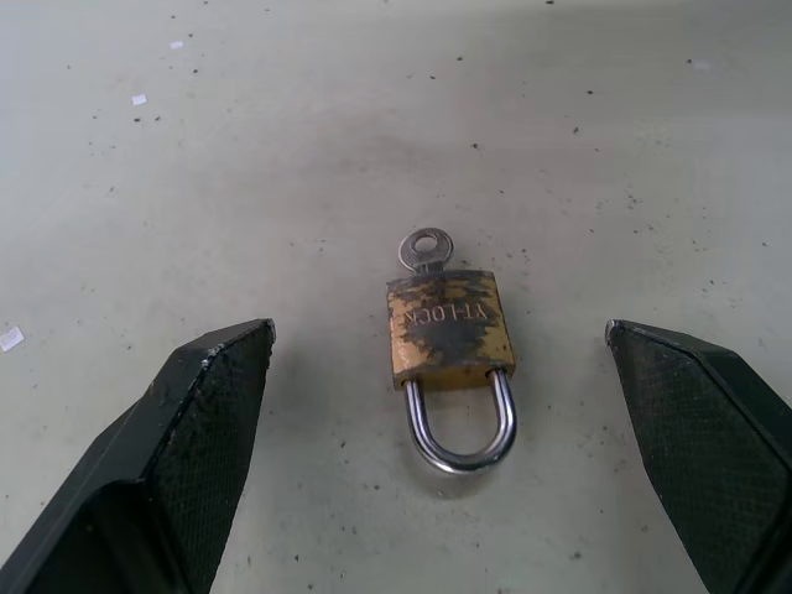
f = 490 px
How much jaw opening does the brass padlock require in mm?

23 mm.

